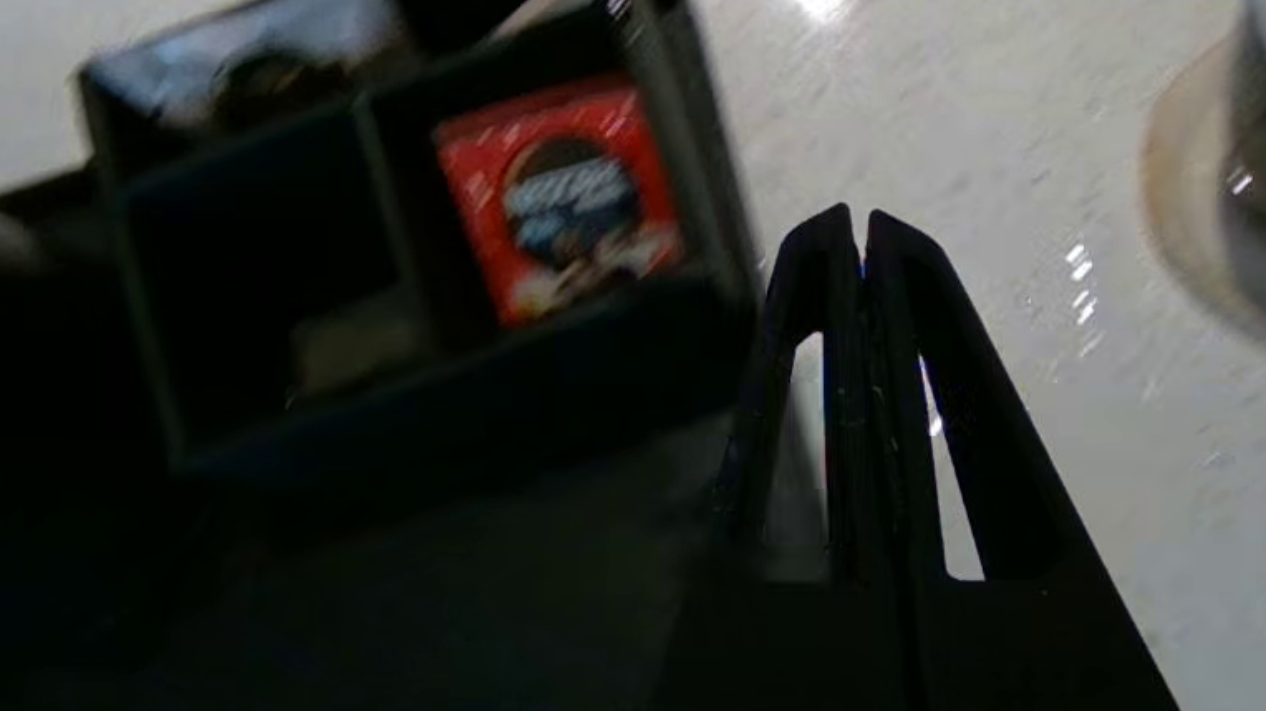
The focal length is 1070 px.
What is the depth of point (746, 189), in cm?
36.5
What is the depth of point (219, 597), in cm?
34.7
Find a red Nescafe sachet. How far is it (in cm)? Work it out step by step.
Position in the image: (547, 154)
Edge pixels: (466, 228), (660, 165)
Apparent size = sqrt((660 - 466)^2 + (228 - 165)^2) = 204 px
Physical size ≈ 6.3 cm
Depth = focal length * physical size / apparent size = 1070 * 6.3 / 204 = 33.0 cm
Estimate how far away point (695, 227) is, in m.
0.290
